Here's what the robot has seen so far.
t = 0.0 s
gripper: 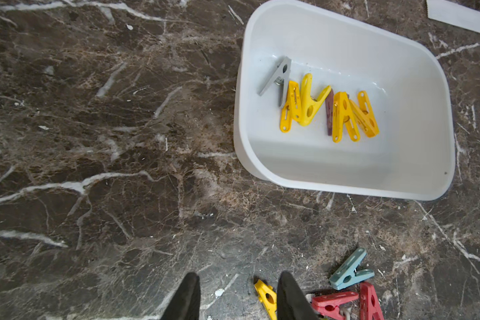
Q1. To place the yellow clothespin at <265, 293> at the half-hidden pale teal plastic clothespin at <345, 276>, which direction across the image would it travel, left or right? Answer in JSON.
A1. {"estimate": "right"}

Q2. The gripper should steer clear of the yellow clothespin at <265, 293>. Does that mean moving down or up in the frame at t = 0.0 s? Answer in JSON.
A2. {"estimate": "up"}

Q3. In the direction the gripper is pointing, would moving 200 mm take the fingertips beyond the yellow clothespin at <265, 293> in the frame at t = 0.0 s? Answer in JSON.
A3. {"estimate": true}

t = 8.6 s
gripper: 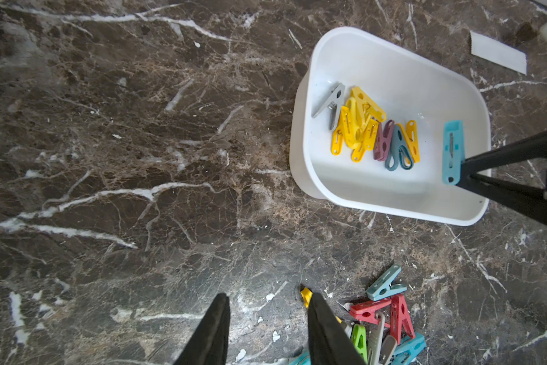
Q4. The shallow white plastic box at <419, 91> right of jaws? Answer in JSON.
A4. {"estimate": true}

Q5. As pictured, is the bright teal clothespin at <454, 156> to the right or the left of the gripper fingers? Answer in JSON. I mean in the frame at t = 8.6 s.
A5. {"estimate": "right"}

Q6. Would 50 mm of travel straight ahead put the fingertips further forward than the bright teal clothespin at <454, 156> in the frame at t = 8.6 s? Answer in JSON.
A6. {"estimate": false}

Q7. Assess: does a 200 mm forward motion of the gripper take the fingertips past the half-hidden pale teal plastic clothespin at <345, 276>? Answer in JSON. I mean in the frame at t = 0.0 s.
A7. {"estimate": true}

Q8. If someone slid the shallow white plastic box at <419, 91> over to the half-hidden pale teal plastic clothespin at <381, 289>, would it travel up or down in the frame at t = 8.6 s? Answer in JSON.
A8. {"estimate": "down"}

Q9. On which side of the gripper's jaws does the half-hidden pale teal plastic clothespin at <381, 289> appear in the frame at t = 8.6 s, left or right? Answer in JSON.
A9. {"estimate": "right"}

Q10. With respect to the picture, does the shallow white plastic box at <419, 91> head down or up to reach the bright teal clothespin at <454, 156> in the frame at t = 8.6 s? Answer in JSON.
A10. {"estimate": "down"}

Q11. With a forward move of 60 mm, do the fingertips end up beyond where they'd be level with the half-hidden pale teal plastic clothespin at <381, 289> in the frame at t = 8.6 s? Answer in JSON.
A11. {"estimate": false}

